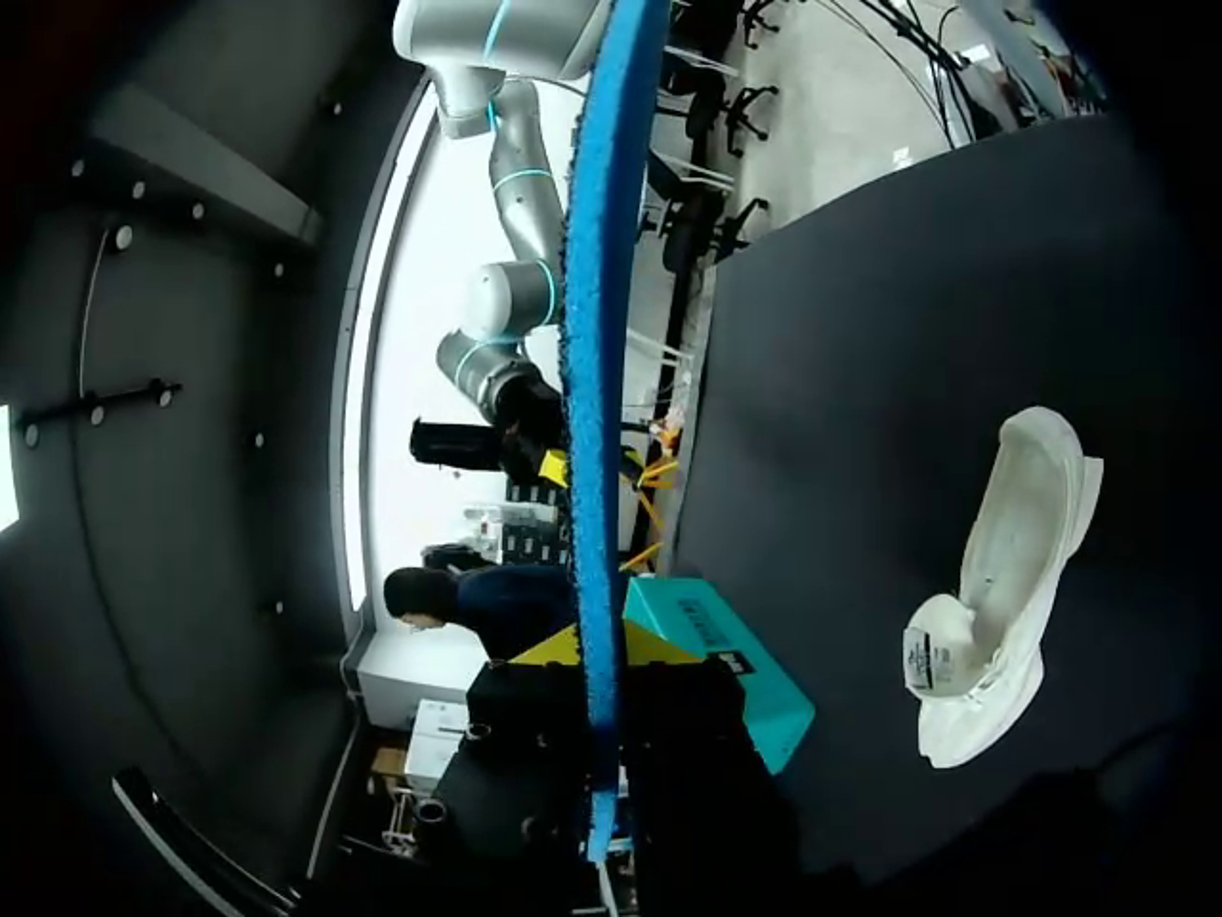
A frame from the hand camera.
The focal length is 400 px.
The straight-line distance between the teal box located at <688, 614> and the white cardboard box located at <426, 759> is 116.4 inches.
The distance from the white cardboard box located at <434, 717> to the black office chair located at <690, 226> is 157.5 inches.
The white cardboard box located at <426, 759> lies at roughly 88.4 inches from the camera.
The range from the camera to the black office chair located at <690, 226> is 75.9 inches.
